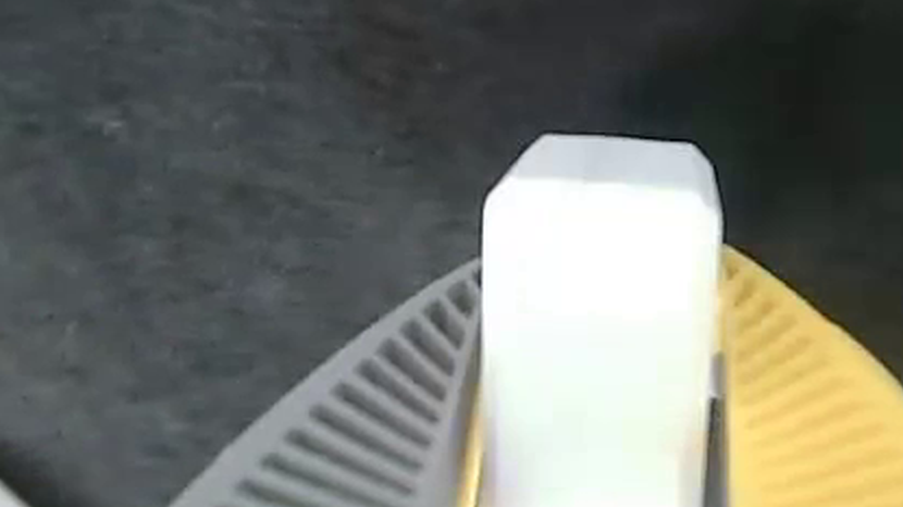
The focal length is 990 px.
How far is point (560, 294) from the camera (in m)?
0.10
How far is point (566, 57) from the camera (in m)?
0.12
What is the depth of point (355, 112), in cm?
12.8
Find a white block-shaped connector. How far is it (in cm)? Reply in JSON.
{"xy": [601, 227], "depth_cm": 10.1}
